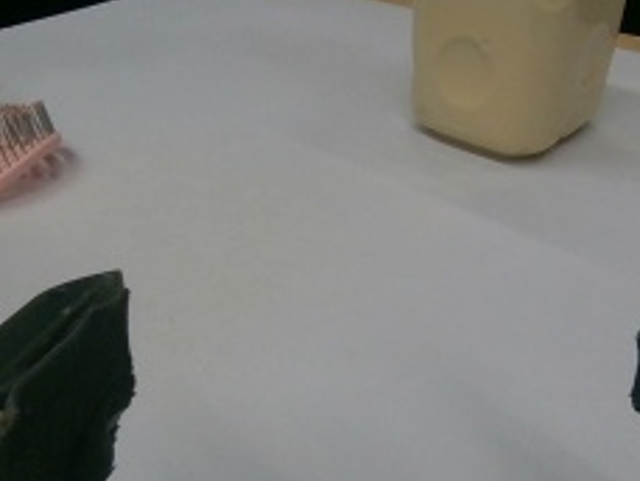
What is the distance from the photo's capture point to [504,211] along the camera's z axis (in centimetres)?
27.2

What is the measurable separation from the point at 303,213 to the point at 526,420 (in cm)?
13.9

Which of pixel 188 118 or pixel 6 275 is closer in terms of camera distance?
pixel 6 275

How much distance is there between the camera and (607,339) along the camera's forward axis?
0.206 meters

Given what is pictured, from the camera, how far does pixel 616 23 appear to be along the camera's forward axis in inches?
11.72

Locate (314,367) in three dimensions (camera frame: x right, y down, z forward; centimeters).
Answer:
(-0.2, 4.3, 20.3)

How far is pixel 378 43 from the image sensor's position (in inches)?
18.33

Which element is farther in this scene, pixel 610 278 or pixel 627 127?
pixel 627 127

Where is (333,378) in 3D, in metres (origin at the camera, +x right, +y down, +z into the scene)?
(0.005, 0.046, 0.199)

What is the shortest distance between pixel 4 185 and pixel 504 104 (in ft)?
0.816

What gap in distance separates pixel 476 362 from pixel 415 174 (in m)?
0.126

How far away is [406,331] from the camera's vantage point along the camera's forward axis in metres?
0.214

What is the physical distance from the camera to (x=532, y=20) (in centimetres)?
26.2

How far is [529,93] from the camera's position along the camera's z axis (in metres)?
0.280

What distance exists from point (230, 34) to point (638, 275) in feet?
1.240

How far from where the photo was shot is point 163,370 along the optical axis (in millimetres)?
205

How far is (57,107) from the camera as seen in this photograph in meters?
0.399

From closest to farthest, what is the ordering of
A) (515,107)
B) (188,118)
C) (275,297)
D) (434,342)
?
1. (434,342)
2. (275,297)
3. (515,107)
4. (188,118)

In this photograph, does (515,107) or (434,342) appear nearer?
(434,342)

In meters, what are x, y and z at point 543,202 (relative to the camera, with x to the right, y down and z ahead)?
(0.101, -0.017, 0.276)

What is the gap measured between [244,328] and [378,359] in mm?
50

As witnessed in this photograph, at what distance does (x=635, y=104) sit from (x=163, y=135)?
27.5 cm

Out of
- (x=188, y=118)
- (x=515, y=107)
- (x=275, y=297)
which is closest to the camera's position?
(x=275, y=297)
